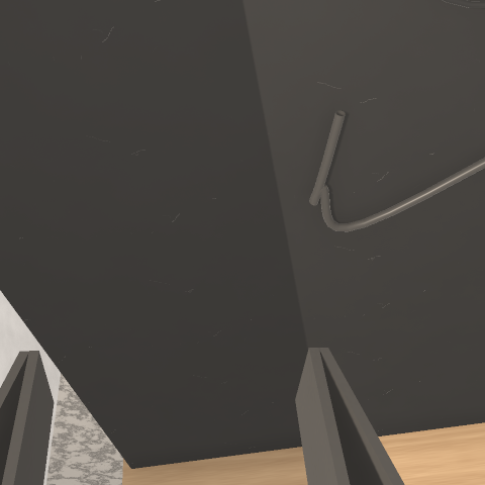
The lateral correction needed for point (248, 15) is to the right.
From the hand's current position, point (111, 303) is to the left.
Along where the gripper points, the separation between its tips and point (111, 303) is 28 cm.
Point (459, 149) sits 38 cm from the gripper's fingertips.
Along the gripper's pointing direction, point (248, 15) lies ahead of the fingertips by 28 cm.
